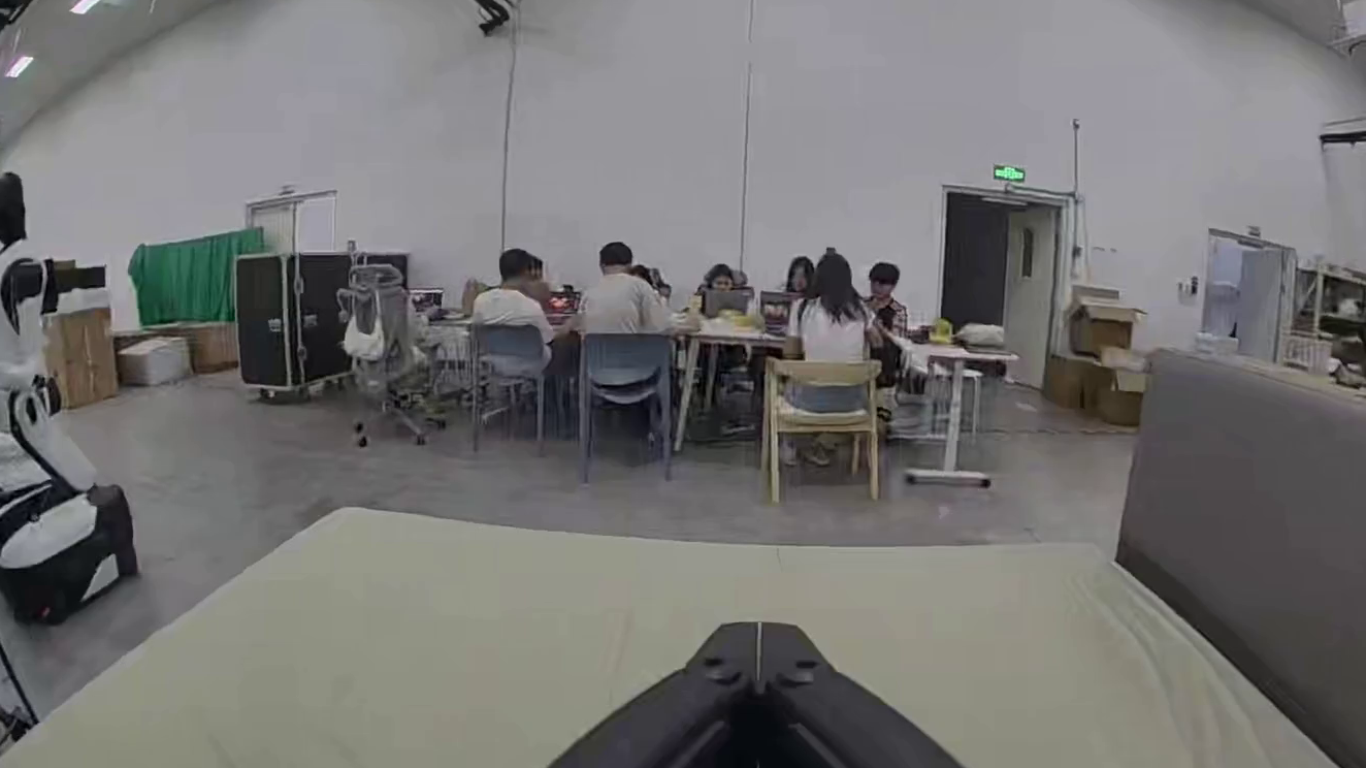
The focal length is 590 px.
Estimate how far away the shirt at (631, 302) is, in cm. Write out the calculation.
Actual span ≈ 44.6 cm
Edges: (583, 302), (664, 302)
Apparent span = 664 - 583 = 81 px
Distance from the camera = focal length × actual span / apparent span = 590 × 44.6 / 81 = 324.9 cm
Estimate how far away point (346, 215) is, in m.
5.688
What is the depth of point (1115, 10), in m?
5.363
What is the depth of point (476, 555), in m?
1.164
